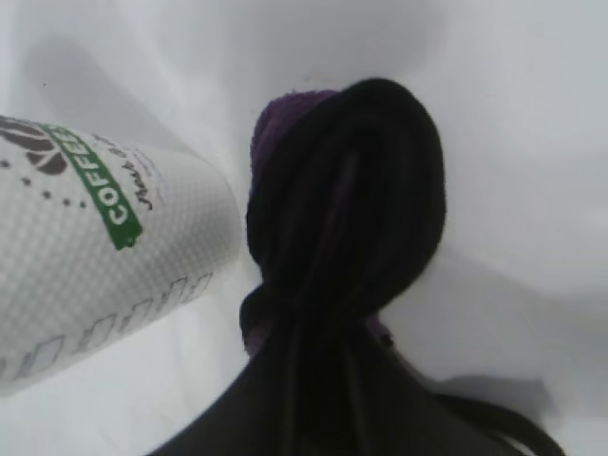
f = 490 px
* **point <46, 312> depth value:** 10.5 cm
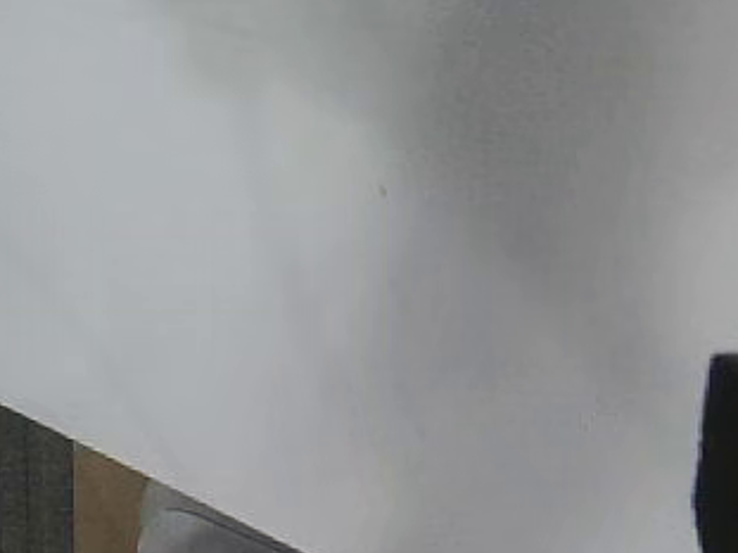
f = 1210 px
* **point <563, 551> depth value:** 33.9 cm
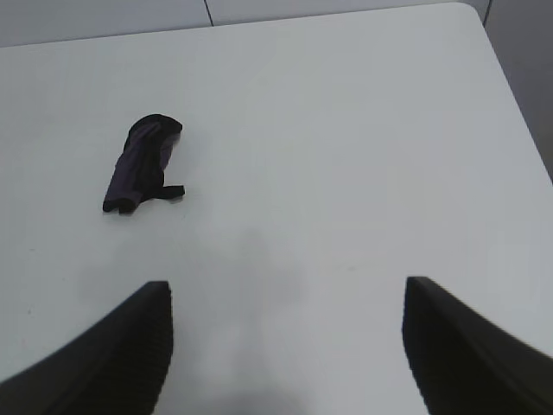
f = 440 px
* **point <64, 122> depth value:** 54.8 cm
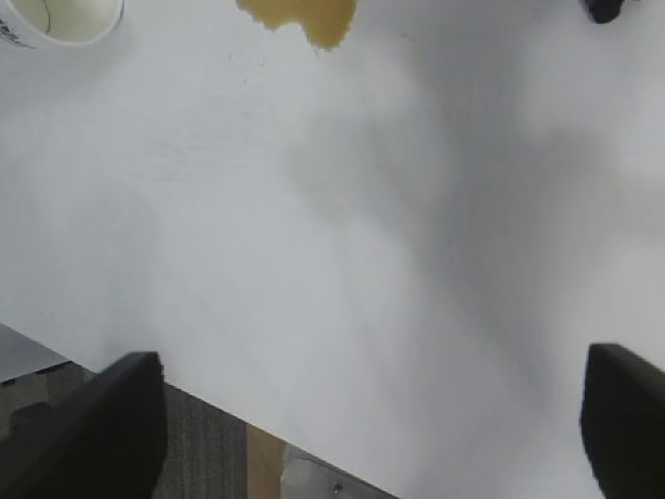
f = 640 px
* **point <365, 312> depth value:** 36.9 cm
